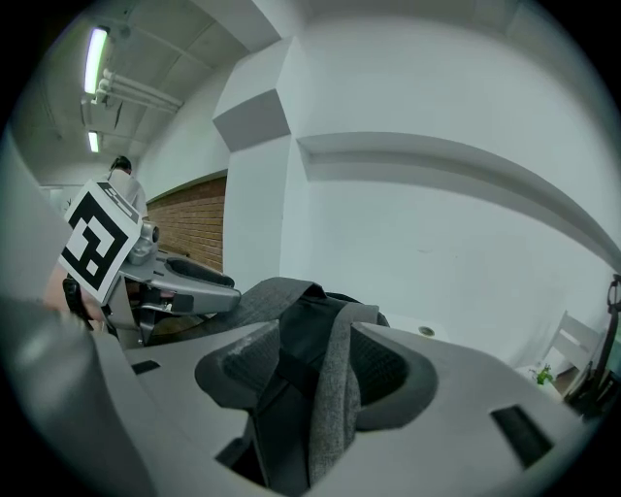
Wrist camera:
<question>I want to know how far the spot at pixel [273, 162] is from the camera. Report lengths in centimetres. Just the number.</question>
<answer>59.1</answer>
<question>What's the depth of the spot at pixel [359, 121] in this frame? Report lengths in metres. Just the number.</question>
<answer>0.441</answer>
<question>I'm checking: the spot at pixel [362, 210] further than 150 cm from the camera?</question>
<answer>Nope.</answer>
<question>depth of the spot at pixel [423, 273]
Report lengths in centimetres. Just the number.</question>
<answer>55.5</answer>
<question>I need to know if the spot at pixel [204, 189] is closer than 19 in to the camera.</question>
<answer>Nope.</answer>
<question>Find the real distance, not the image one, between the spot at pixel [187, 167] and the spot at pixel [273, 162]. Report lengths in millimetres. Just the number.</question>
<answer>1101</answer>
